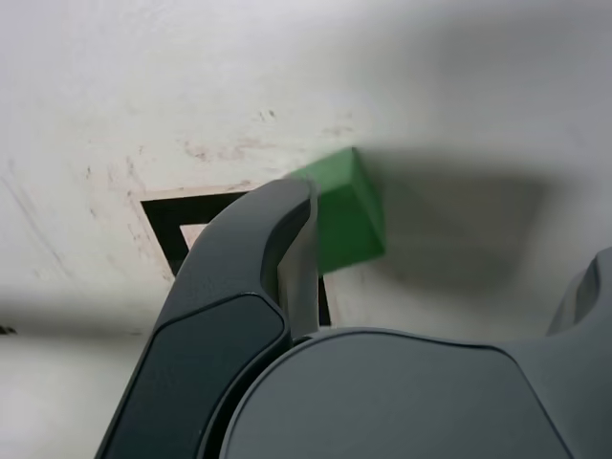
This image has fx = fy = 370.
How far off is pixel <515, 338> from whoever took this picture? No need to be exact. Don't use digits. Two hundred thirty-one millimetres.
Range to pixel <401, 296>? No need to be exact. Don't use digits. Two hundred twenty-six millimetres.
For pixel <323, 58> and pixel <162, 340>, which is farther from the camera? Pixel <323, 58>.
